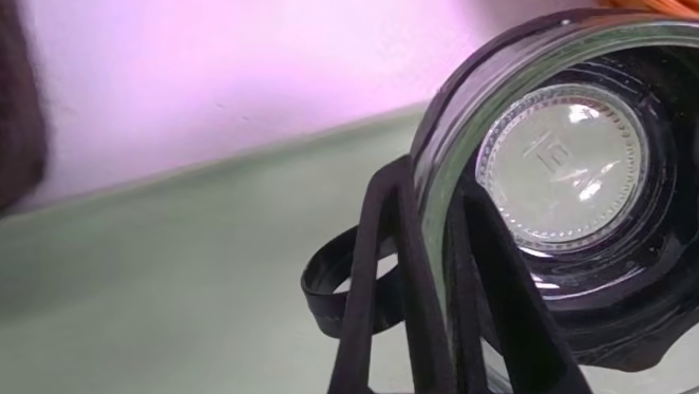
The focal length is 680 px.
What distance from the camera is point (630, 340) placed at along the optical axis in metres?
0.134

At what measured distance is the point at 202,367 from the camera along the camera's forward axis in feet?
0.921

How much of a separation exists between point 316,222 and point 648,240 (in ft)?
0.578

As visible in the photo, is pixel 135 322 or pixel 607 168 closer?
pixel 607 168

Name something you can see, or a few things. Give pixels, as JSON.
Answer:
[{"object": "glass cup", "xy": [637, 393]}]

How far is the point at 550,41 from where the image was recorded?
0.384ft

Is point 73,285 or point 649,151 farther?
point 73,285

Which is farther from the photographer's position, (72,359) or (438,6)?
(438,6)

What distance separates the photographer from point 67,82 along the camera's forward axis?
1.041 ft

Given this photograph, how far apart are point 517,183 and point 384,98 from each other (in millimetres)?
181

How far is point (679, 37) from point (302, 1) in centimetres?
23.4

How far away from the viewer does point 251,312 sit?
28.7cm

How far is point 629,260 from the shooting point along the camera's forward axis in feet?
0.453

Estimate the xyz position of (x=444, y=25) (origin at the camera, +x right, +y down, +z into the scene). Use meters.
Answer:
(0.045, -0.081, 0.324)

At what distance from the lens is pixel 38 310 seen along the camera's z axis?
0.941ft

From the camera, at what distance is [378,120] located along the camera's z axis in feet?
1.005

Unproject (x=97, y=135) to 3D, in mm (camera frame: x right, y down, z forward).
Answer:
(-113, -27, 309)

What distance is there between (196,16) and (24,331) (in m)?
0.160
